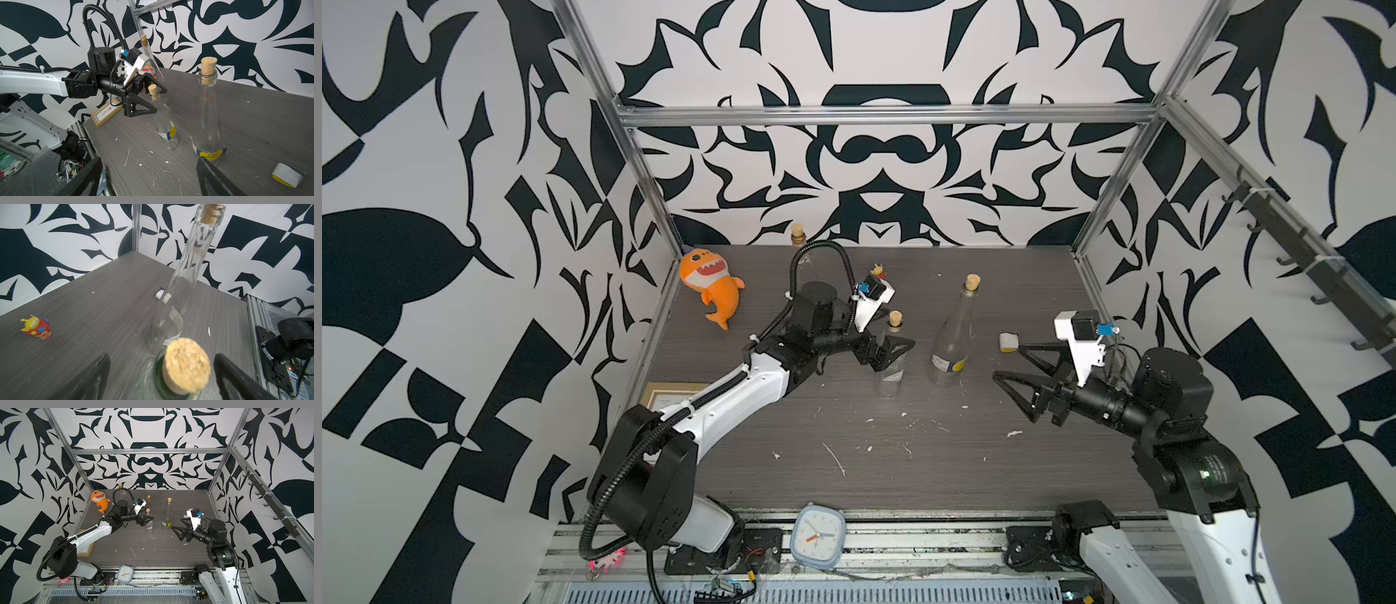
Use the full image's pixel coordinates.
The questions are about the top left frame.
> How far apart are the fingertips and the yellow-and-blue label at (170, 134)? No need to be exact.
0.29 m
> Which is nearer to the fingers' tips: the short bottle at (164, 118) or the tall bottle at (206, 110)?
the tall bottle
